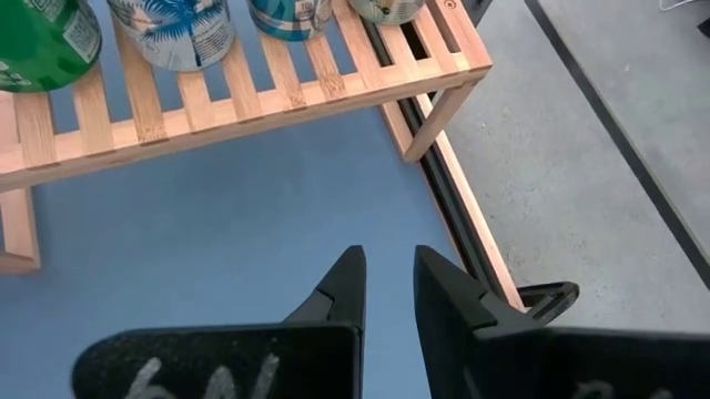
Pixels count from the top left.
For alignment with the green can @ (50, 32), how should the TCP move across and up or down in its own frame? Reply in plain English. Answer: The in-plane displacement from the gripper axis to the green can @ (50, 32) amounts to 15.4 centimeters left and 7.1 centimeters up.
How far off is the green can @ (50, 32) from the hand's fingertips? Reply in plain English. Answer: The green can @ (50, 32) is located 18.9 centimeters from the end effector's fingertips.
